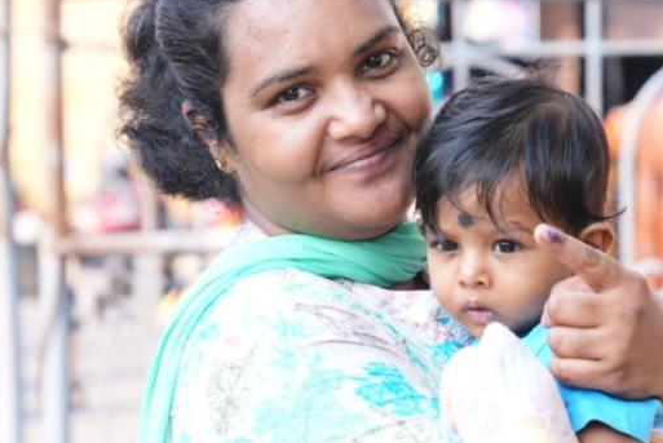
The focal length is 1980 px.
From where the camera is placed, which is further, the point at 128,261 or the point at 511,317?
the point at 128,261

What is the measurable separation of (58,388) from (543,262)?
3.20m

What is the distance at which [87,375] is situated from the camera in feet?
16.2

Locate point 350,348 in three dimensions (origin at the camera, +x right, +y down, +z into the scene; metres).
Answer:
(0.02, 0.11, 1.74)

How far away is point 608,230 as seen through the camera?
181 centimetres

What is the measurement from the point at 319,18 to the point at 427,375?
35 cm

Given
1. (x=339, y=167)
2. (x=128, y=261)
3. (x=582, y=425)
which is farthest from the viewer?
(x=128, y=261)

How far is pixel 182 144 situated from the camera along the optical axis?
2115mm

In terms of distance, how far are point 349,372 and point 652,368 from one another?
26 cm

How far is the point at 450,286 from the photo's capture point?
1800mm

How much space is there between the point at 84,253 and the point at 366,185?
9.54 ft

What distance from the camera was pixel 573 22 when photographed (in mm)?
6431

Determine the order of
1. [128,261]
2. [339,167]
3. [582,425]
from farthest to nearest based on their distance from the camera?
[128,261], [339,167], [582,425]

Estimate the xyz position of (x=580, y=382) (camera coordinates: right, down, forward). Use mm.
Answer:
(208, 135, 1637)

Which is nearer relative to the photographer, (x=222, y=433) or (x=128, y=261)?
(x=222, y=433)

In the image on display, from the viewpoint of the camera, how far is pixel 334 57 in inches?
74.8

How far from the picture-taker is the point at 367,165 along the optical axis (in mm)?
1936

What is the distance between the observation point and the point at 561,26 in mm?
6399

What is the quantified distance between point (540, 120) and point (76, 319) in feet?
10.5

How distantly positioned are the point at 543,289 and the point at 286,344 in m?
0.24

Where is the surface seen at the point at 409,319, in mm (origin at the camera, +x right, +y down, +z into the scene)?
(75, 95, 1916)

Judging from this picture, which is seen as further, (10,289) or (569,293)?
(10,289)

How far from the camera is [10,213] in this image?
4.90 meters
